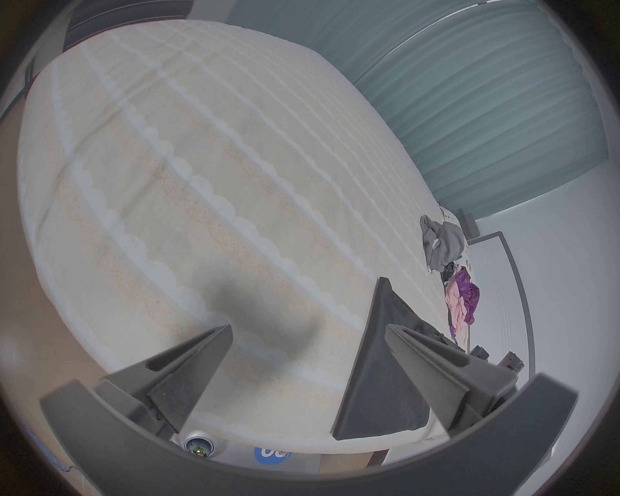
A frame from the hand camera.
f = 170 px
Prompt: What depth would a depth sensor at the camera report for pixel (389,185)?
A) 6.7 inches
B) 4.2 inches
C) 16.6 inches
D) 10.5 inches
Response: C) 16.6 inches

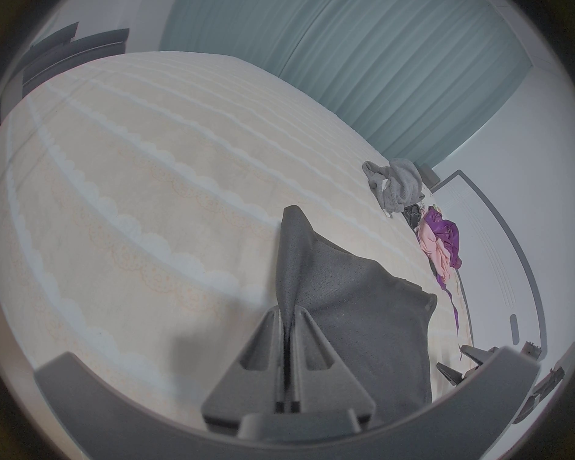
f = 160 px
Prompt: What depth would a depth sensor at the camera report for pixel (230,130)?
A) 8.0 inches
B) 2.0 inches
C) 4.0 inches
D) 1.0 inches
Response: A) 8.0 inches

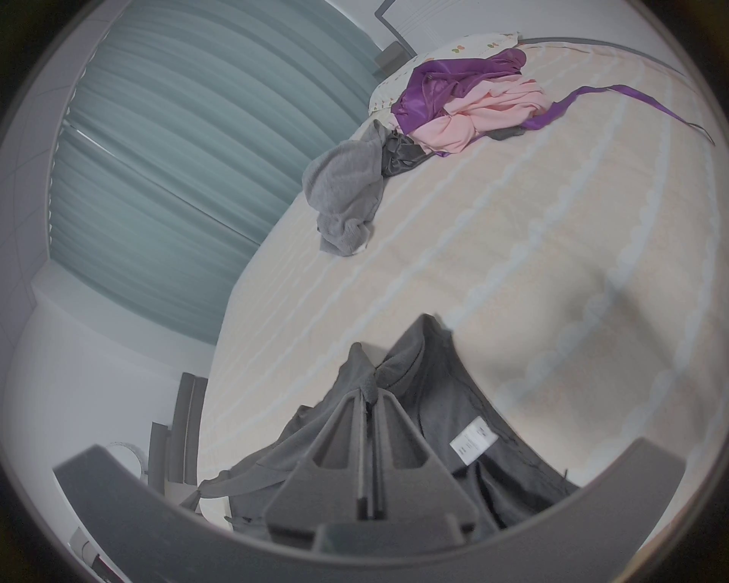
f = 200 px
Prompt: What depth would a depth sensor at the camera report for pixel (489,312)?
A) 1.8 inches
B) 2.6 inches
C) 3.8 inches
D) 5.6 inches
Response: D) 5.6 inches

